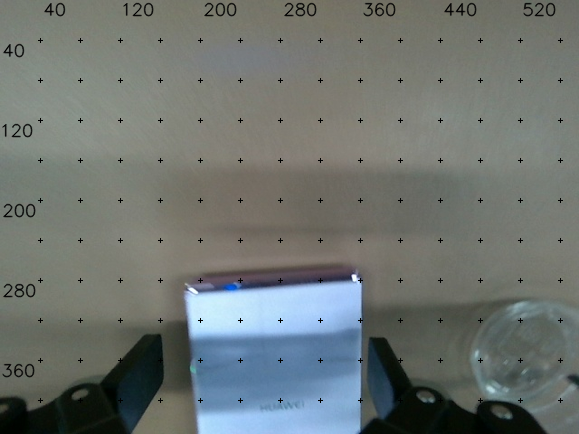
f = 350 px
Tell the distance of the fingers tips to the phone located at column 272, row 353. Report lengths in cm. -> 0.8
